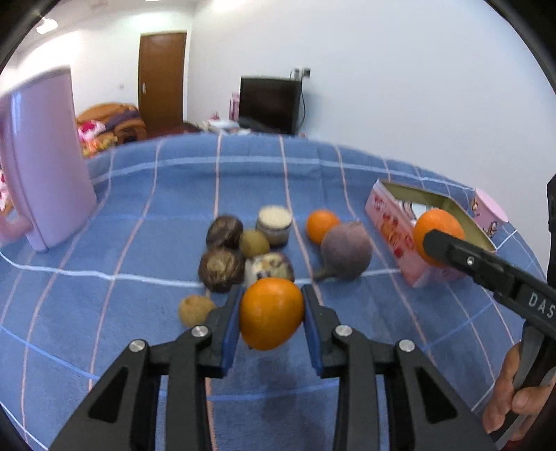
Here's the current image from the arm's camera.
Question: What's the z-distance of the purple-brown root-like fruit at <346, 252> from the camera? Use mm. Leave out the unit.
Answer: 163

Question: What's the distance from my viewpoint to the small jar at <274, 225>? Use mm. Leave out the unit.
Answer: 192

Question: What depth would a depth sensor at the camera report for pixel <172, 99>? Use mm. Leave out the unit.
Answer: 3092

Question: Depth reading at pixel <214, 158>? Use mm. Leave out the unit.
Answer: 265

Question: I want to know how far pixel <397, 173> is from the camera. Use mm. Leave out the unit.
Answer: 310

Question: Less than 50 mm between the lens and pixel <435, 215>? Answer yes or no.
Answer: No

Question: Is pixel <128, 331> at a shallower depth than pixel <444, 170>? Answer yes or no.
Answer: Yes

